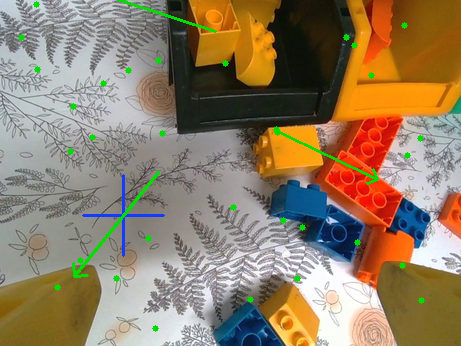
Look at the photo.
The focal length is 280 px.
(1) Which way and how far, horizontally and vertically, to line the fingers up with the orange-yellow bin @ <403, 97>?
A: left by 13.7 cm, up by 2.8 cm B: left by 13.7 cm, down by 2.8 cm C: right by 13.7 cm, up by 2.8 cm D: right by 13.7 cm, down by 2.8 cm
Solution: C
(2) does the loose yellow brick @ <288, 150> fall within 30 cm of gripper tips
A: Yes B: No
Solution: A
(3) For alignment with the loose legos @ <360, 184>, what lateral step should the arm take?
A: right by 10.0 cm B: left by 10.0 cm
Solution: A
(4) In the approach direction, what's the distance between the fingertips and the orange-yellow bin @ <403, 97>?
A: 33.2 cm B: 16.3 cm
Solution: B
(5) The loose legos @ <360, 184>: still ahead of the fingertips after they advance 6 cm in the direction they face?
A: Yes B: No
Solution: A
